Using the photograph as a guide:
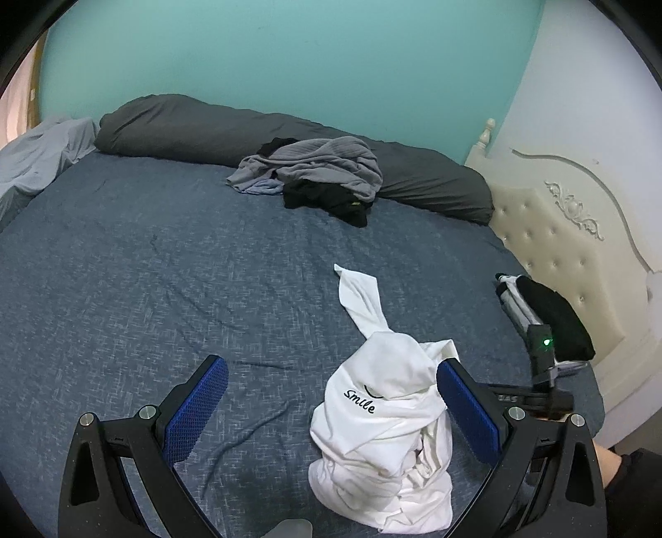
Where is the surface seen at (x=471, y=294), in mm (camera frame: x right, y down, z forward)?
(420, 36, 694)

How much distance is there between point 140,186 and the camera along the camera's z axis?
1.879ft

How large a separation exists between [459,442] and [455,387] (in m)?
0.386

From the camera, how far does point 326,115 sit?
3.387ft

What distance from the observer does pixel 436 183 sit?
38.50 inches

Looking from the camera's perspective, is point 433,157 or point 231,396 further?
point 433,157

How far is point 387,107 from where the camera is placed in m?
1.029

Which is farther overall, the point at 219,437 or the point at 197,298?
the point at 197,298

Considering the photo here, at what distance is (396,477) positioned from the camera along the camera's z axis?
0.245 m

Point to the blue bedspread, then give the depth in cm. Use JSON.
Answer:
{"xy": [166, 268], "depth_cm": 41.8}

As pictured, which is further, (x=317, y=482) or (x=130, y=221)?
(x=130, y=221)

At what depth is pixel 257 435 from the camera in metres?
0.290

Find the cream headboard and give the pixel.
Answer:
(570, 240)

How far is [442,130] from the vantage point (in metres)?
1.122

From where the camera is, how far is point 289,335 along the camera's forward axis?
0.421 m

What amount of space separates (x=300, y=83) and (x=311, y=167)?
0.564 m

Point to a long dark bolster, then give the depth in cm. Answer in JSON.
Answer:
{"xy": [185, 128], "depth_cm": 67.7}

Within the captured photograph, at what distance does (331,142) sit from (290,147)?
14.6 centimetres

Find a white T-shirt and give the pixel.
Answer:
(384,431)

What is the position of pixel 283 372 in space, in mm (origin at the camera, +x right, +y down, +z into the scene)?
(-75, 140, 374)

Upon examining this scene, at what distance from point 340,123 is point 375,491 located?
132.5cm
